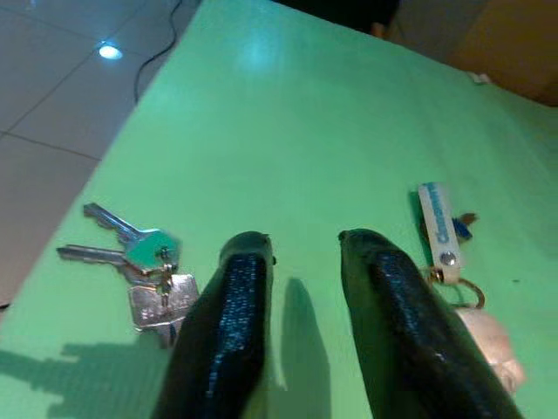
[request] What is the distance between the camera and the spot at (57, 133)? Round it. Tell me briefly.
[reply] Looks like 86 cm.
[request] how far away is the spot at (464, 86) from the camera in this shot
Round it. Tell me briefly.
[reply] The depth is 43 cm.
[request] Along the viewing direction, how far away is the spot at (282, 123)? Round it. Tell me briefly.
[reply] Around 25 cm.
[request] Report the depth difference of the spot at (254, 30) with respect to the spot at (191, 58). Round it. Tell me briefly.
[reply] I'd say 7 cm.
[request] What's the depth to the spot at (128, 272)? Round it. Tell me briefly.
[reply] Estimated at 14 cm.
[request] Can you measure the spot at (254, 30) to the spot at (464, 86)? Round it. Tell me briefly.
[reply] Best guess: 27 cm.
[request] How far does the spot at (112, 233) lie from the point of view of this shot? Round it. Tell me briefly.
[reply] Roughly 15 cm.
